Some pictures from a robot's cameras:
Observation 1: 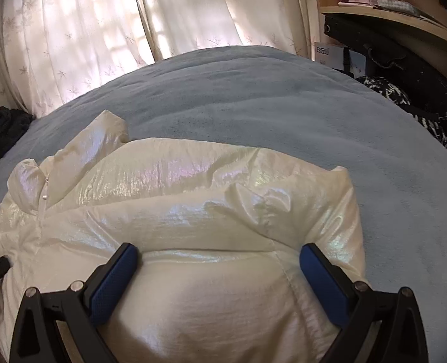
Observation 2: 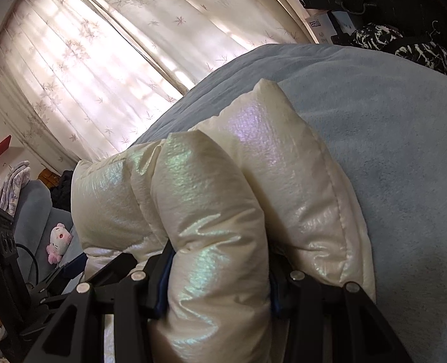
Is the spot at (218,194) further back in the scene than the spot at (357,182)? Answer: No
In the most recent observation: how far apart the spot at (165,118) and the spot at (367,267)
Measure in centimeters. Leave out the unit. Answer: 98
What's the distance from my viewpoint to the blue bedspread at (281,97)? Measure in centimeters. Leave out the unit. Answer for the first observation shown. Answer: 28
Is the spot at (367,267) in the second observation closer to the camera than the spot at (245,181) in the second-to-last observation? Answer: Yes
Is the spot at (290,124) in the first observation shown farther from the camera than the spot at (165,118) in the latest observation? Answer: No
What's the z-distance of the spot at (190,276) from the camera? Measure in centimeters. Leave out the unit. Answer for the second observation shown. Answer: 7
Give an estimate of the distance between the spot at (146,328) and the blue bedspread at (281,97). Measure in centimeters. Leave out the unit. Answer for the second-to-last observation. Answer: 32
